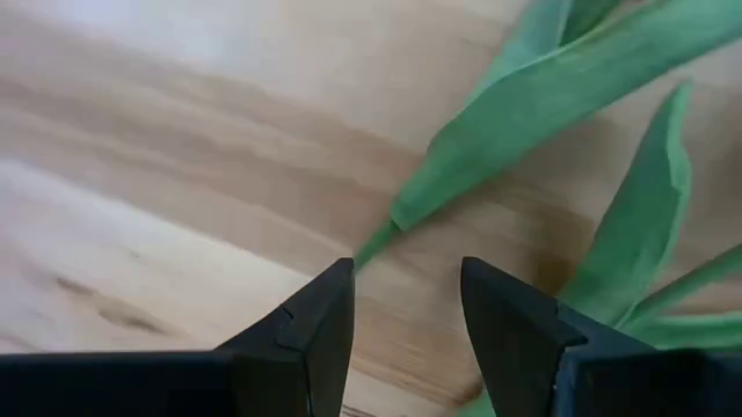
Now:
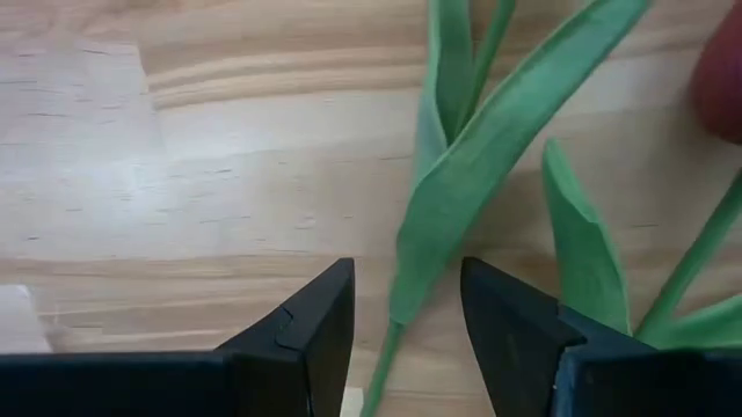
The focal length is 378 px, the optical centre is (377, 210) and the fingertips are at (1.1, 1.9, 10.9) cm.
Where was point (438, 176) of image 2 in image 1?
[532, 75]
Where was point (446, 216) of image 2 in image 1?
[515, 126]
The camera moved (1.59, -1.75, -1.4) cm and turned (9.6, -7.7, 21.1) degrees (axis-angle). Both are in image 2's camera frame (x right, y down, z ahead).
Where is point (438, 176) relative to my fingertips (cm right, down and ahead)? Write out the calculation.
In image 1: (532, 75)
Lens distortion: small
With the camera's turn undone = (532, 75) rotated by (-9.6, 7.7, -21.1) degrees = (534, 81)
Disparity in x = 534 - 438 = 96 px
Pixels from centre = 534 - 377 = 157 px
Depth = (focal length × move right - pixels from centre × move ahead) / disparity = (378 × 1.59 - 157 × (-1.4)) / 96 = (601.02 - (-219.8)) / 96 = 820.82 / 96 = 8.6 cm
Right of the camera = (x - centre x) × depth / focal length = (438 - 377) × 8.6 / 378 = 1.4 cm
Down from the camera = (y - centre y) × depth / focal length = (176 - 210) × 8.6 / 378 = -0.8 cm
Offset = (right, down, depth) - fingertips = (1.4, -0.8, 8.6) - (1.1, 1.9, 10.9) = (0.3, -2.7, -2.3) cm
Between the fingers? no
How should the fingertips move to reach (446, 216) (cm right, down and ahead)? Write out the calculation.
In image 1: (515, 126)
Lens distortion: small
With the camera's turn undone = (515, 126) rotated by (-9.6, 7.7, -21.1) degrees = (539, 133)
Disparity in x = 539 - 446 = 93 px
Pixels from centre = 539 - 377 = 162 px
Depth = (focal length × move right - pixels from centre × move ahead) / disparity = (378 × 1.59 - 162 × (-1.4)) / 93 = (601.02 - (-226.8)) / 93 = 827.82 / 93 = 8.9 cm
Right of the camera = (x - centre x) × depth / focal length = (446 - 377) × 8.9 / 378 = 1.6 cm
Down from the camera = (y - centre y) × depth / focal length = (216 - 210) × 8.9 / 378 = 0.1 cm
Offset = (right, down, depth) - fingertips = (1.6, 0.1, 8.9) - (1.1, 1.9, 10.9) = (0.5, -1.8, -2.0) cm
Between the fingers? no
